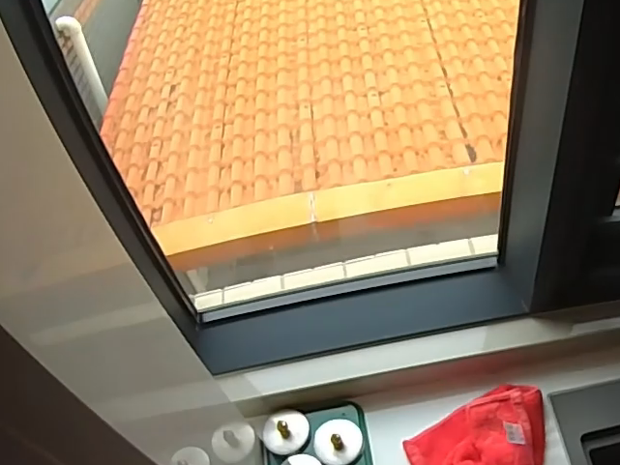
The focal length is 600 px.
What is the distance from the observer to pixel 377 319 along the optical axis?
858 millimetres

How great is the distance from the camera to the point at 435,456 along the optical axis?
742mm

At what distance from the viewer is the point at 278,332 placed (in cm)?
88.1

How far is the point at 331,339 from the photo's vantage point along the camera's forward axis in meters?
0.86

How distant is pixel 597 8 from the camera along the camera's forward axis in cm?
44.7

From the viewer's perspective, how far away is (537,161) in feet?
2.07

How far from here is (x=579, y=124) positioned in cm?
54.0

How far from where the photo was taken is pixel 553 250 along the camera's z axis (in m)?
0.70

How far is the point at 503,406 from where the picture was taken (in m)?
0.72
